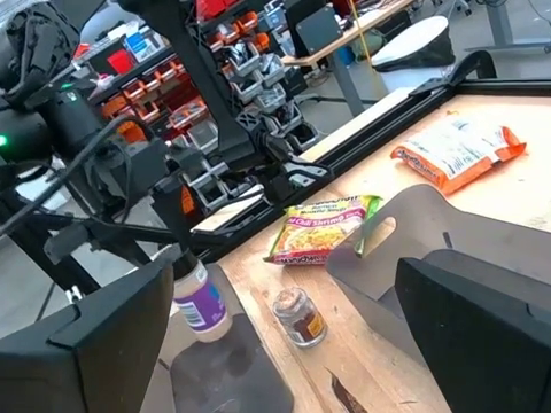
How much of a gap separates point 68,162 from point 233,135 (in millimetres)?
286

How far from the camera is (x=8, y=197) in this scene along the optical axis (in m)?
0.479

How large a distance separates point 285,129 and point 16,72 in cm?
201.6

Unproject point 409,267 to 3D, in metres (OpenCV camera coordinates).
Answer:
(0.036, 0.017, 0.103)

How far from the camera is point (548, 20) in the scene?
289.9 cm

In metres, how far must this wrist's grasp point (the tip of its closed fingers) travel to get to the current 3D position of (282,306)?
0.278

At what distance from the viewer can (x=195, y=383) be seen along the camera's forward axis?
42.2 cm

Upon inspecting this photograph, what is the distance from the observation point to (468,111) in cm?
63.1

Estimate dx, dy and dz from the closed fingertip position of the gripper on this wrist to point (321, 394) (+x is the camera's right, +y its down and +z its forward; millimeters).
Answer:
(40, 153, 232)

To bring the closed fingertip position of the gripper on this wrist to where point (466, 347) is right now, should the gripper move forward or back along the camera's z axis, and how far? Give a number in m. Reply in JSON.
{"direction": "back", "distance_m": 0.030}

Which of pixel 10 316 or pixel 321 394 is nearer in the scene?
pixel 321 394

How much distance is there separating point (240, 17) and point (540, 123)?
1920mm

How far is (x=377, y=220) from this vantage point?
1.267ft

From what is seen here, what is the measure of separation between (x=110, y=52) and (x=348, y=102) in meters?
1.579

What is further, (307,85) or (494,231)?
(307,85)

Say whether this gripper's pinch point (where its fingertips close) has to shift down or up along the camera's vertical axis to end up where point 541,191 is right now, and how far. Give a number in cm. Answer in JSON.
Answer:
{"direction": "up", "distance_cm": 3.6}

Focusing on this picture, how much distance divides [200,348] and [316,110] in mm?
3621

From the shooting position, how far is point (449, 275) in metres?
0.092

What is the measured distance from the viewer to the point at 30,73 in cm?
29.4

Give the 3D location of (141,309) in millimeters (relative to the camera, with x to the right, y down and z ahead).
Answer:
(-30, 23, 81)

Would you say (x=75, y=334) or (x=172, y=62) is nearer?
(x=75, y=334)

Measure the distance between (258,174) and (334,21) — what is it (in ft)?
6.218

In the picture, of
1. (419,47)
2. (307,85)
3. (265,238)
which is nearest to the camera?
(265,238)

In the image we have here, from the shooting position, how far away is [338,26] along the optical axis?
2198 millimetres

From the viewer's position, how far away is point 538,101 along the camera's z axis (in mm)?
554

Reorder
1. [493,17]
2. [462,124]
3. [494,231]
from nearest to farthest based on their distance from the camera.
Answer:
[494,231]
[462,124]
[493,17]

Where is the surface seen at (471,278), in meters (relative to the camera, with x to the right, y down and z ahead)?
(0.187, 0.069, 0.369)
